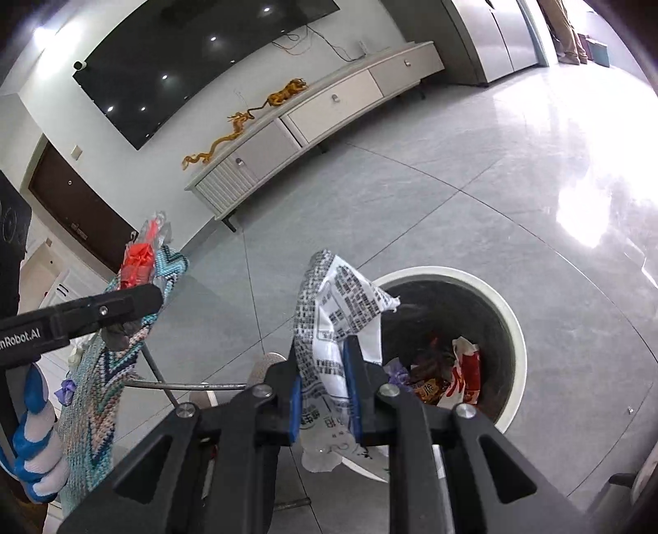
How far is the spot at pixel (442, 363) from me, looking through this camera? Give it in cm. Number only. 35.4
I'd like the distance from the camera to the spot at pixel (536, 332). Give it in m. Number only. 0.358
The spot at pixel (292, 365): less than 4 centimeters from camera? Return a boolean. false
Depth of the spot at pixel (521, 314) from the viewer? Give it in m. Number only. 0.398
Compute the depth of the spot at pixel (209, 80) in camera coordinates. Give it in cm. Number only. 100.9
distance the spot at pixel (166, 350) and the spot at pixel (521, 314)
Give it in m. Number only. 1.465
